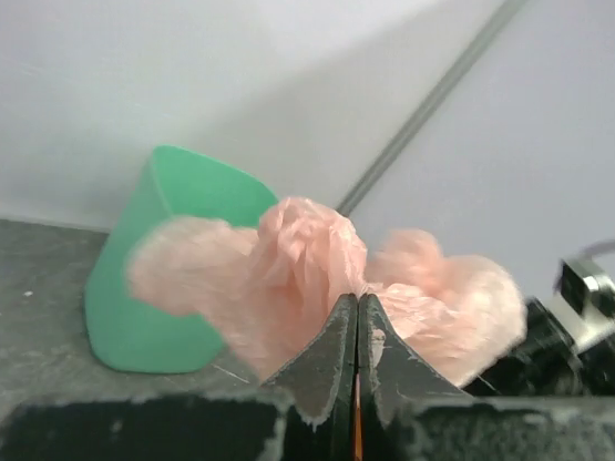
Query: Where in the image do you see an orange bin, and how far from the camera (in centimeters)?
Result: This image doesn't seem to have an orange bin in it.
Query: Where in the image do you see the bin, and how far from the camera (in centimeters)?
Result: [140, 330], 63cm
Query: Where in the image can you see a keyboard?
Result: I can't see the keyboard here.
Query: What's the camera's distance to point [42, 212]? Give it in centimeters. Roughly is fine.
Result: Point [42, 212] sits about 82cm away.
